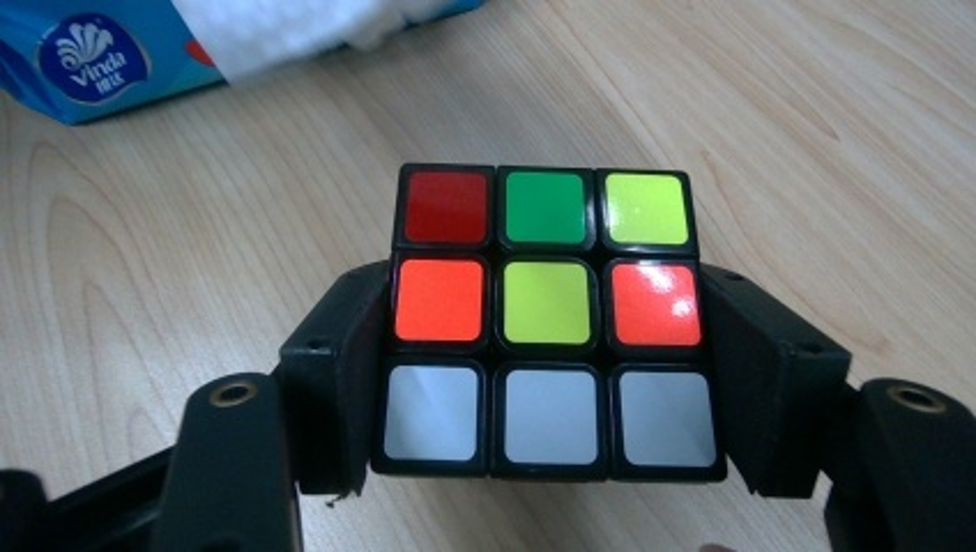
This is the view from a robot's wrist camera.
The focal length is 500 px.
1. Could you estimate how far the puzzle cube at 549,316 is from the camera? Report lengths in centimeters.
Roughly 7.6 centimeters.
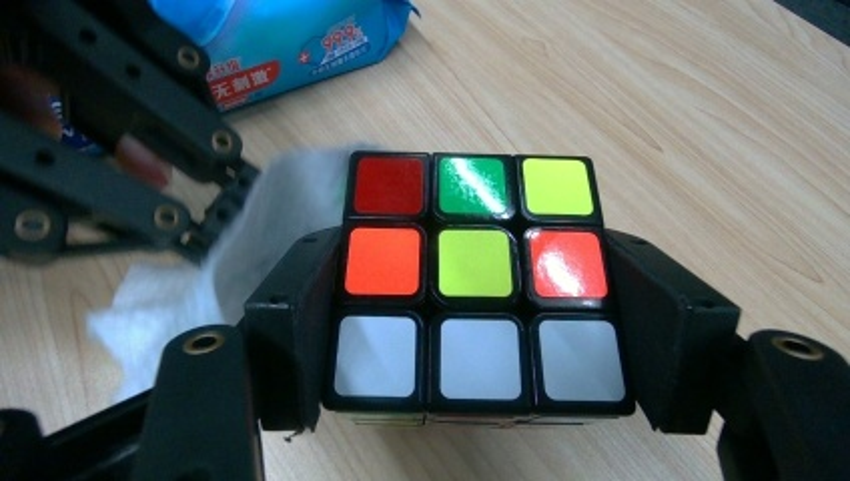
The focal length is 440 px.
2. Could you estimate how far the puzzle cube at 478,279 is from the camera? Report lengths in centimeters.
Roughly 7.6 centimeters.
